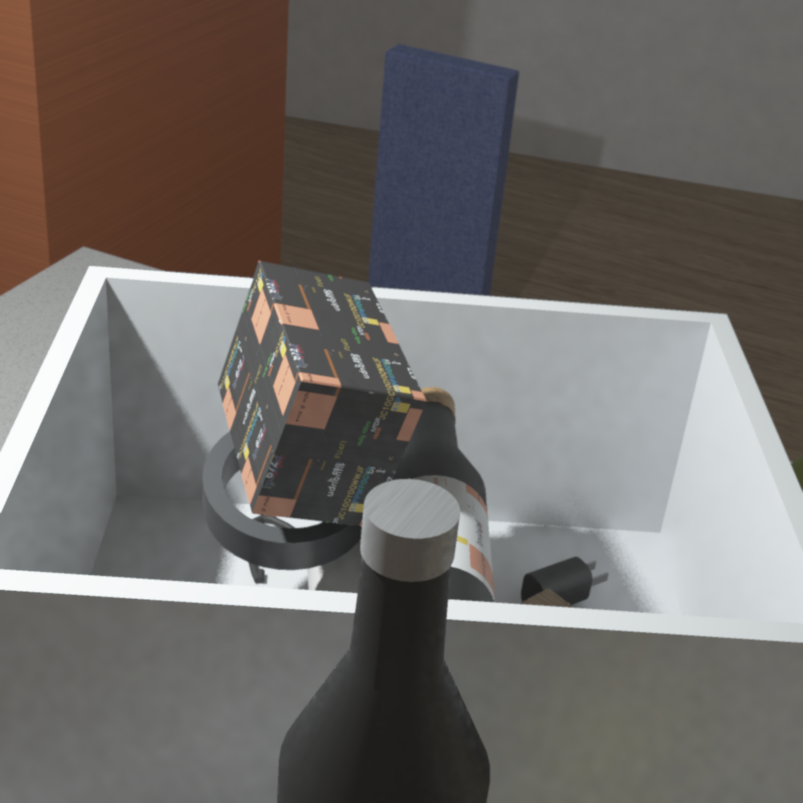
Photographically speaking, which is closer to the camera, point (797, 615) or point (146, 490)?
point (797, 615)

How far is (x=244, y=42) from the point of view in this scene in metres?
1.795

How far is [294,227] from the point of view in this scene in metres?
3.447

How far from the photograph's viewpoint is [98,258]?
117.2 cm

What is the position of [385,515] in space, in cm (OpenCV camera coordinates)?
(-0.5, 3.5, 39.2)

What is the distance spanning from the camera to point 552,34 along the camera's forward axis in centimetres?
381.9

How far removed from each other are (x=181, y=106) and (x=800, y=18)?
98.58 inches

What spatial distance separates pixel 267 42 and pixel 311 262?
1435 millimetres

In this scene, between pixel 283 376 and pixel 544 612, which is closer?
pixel 544 612

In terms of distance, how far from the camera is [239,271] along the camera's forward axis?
6.502ft

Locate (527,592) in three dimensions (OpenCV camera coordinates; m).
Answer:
(0.079, 0.120, 0.802)

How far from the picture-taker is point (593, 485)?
865 millimetres

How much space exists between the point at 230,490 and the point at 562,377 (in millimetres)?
237

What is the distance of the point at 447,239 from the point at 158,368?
1999 millimetres

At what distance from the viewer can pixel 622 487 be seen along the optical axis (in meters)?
0.866

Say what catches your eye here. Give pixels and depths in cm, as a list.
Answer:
- box (315, 395): 62.3 cm

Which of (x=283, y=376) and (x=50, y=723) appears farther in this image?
(x=283, y=376)

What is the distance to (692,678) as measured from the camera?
56.6 centimetres
